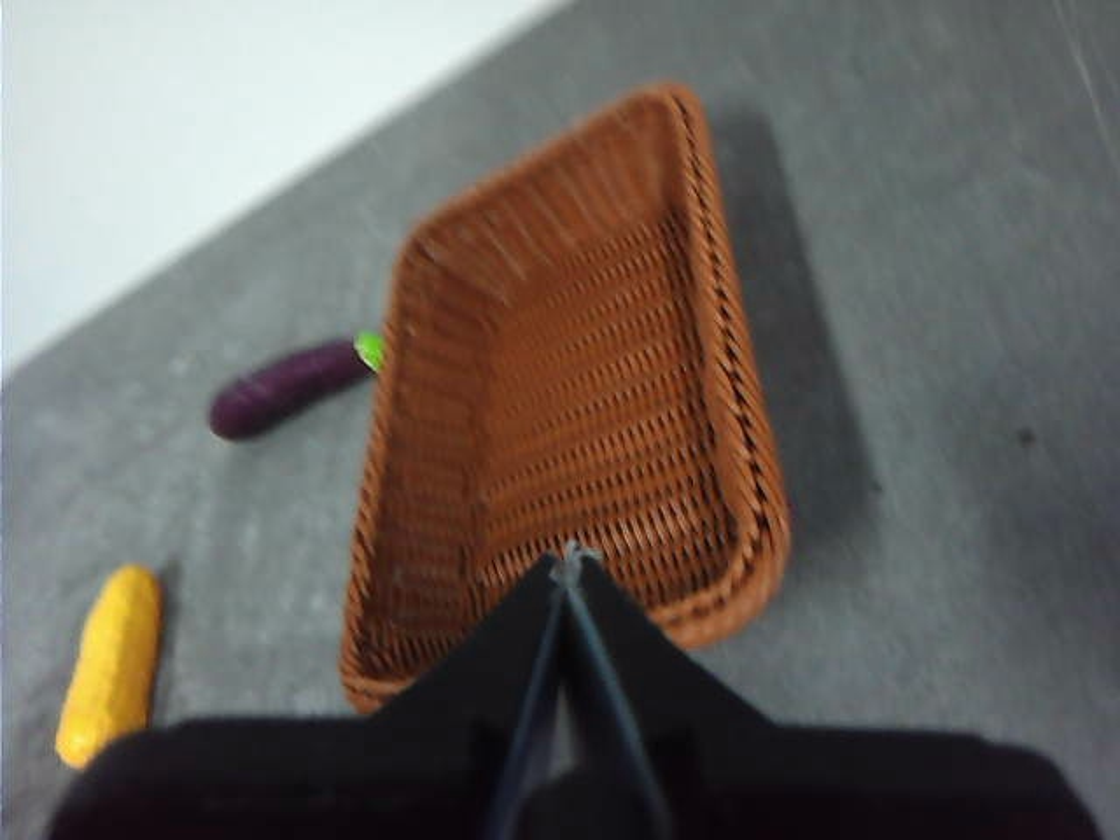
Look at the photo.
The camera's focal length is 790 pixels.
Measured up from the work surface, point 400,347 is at 5.8 centimeters.
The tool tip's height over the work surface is 17.9 centimeters.
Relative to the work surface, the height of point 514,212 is 5.1 centimeters.
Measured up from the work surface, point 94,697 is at 3.5 centimeters.
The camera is 28.6 centimeters above the work surface.
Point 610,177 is 4.3 centimeters above the work surface.
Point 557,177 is 5.6 centimeters above the work surface.
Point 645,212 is 1.8 centimeters above the work surface.
